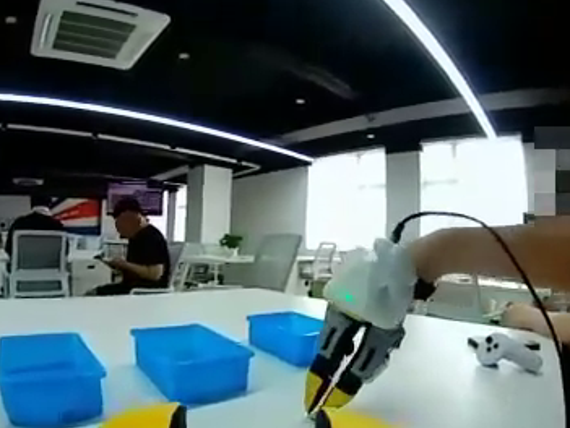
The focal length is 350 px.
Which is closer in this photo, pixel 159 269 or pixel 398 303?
pixel 398 303

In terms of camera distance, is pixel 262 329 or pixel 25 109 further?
pixel 25 109

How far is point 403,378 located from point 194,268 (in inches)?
161.57

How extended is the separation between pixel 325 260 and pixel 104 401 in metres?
4.305

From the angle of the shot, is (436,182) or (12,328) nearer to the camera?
(12,328)

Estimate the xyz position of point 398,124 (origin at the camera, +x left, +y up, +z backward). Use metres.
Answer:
(-1.407, 1.115, -3.966)

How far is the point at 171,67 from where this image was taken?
115.61 inches

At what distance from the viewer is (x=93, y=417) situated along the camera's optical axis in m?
0.280

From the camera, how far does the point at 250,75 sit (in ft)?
10.608

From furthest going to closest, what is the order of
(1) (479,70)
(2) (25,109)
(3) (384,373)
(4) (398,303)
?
(2) (25,109)
(1) (479,70)
(3) (384,373)
(4) (398,303)

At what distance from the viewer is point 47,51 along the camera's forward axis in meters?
2.004

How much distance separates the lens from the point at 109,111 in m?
3.302

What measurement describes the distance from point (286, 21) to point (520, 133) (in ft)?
10.536

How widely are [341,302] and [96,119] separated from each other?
454.9 cm

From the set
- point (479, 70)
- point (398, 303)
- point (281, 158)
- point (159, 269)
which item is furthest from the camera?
point (281, 158)

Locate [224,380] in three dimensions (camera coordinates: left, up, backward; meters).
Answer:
(0.072, -0.209, -0.391)

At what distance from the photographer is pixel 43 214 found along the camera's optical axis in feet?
7.056

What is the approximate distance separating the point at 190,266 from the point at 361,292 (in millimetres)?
4247

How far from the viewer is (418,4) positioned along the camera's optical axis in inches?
82.31

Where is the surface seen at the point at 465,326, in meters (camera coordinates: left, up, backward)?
(-0.490, -0.282, -0.791)

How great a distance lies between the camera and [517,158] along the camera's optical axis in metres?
3.593

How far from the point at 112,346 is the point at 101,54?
257.1 centimetres

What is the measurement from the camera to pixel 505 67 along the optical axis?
2.674 meters
